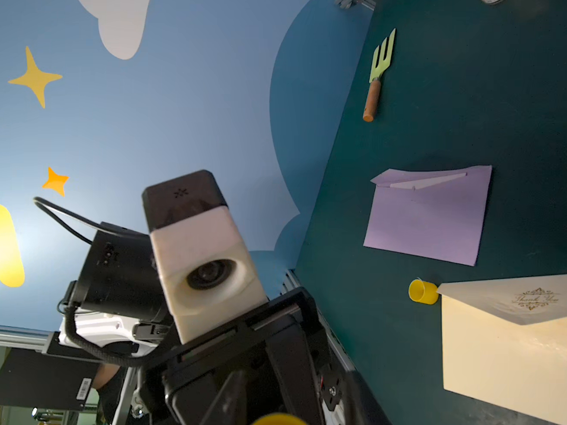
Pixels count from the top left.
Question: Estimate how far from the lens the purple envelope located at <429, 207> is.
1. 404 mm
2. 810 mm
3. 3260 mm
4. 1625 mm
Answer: 1.

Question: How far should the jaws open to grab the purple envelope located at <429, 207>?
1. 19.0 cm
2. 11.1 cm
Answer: 2.

